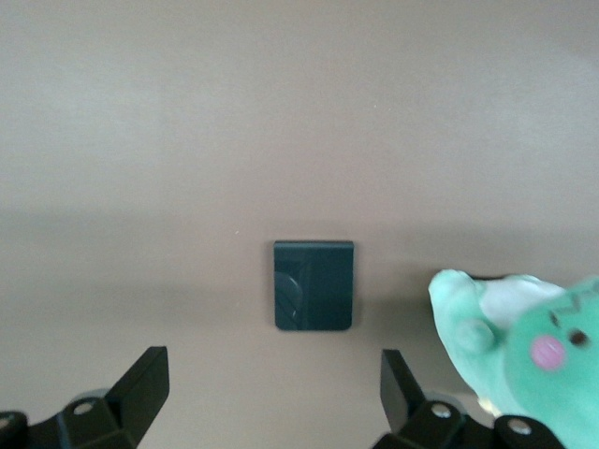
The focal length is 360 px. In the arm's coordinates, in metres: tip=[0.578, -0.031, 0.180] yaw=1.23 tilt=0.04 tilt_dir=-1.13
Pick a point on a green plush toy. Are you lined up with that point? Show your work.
Green plush toy: at (525, 346)
Where the gripper would land: (292, 266)
Offset right in the picture ≈ 0.139 m
Offset up in the picture ≈ -0.018 m
Picture right, in the arm's axes = (cos(yaw), sin(yaw)) = (cos(1.23), sin(1.23)) = (0.334, 0.942)
Picture up, in the arm's axes = (-sin(yaw), cos(yaw)) = (-0.942, 0.334)
Move = offset right * picture right + offset up * picture up = 0.139 * (0.334, 0.942) + (-0.018) * (-0.942, 0.334) = (0.063, 0.125) m
Goal = tip + move = (0.578, -0.031) + (0.063, 0.125) = (0.641, 0.094) m
Length of the move = sqrt(0.063^2 + 0.125^2) = 0.140 m
Lined up (within 0.02 m)? 0.140 >= 0.02, so no
